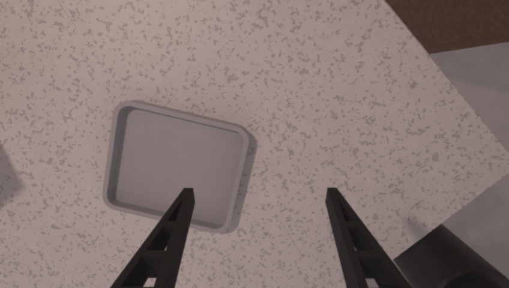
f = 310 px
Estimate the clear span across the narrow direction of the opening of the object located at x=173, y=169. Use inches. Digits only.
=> 4.4
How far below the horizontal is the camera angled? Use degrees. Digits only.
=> 78
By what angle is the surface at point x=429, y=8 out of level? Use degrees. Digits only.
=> 90
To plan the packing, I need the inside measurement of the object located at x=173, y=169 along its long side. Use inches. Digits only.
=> 5.2
